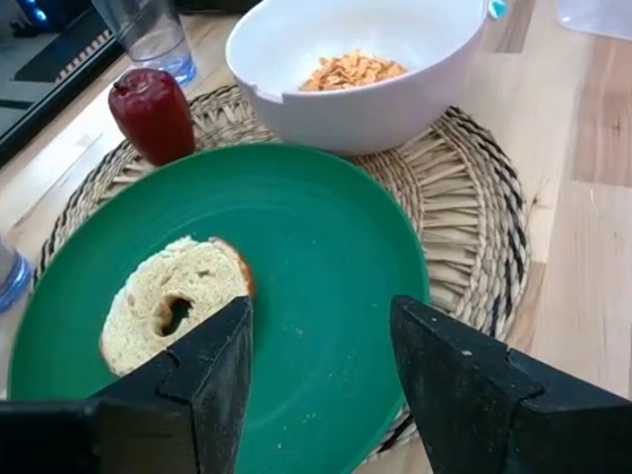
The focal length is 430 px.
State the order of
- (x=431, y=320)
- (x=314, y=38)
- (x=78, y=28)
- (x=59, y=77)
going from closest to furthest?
1. (x=431, y=320)
2. (x=314, y=38)
3. (x=59, y=77)
4. (x=78, y=28)

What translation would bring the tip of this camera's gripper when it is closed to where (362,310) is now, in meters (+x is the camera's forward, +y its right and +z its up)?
(0.147, 0.026, -0.023)

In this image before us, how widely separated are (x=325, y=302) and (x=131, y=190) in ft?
0.570

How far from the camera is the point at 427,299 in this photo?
0.227 meters

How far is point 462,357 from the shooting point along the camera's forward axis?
73mm

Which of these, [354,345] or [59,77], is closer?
[354,345]

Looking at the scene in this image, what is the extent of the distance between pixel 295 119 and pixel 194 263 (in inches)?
4.55

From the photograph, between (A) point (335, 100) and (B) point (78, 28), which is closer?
(A) point (335, 100)

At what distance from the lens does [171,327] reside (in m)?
0.261

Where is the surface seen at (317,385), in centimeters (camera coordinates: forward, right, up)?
(23.7, 0.1, -8.3)

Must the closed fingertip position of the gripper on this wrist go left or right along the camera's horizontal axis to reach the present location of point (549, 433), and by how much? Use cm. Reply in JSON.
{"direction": "right", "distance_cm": 2.7}

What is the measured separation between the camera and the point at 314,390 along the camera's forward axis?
236 millimetres

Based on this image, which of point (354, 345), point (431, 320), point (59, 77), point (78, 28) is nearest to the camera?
point (431, 320)

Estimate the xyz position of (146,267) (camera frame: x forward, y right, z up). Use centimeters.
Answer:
(27.7, -11.3, -2.1)

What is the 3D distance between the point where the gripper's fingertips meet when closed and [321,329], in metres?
0.153

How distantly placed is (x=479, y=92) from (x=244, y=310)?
0.356 meters

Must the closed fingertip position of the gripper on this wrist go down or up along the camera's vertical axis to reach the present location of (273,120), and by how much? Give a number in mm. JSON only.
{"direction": "up", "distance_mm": 101}

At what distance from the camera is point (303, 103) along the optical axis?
0.869ft

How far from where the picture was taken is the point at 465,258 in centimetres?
27.9

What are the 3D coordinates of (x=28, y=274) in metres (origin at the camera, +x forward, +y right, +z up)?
(0.341, -0.244, -0.032)

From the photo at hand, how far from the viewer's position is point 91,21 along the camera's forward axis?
285.7 centimetres

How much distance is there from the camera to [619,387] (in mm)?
224

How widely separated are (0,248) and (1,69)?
10.596 feet

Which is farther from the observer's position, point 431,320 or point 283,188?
point 283,188

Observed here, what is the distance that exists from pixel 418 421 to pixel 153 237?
0.894 feet

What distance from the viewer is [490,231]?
287mm

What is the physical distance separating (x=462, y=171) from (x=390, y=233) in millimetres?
98
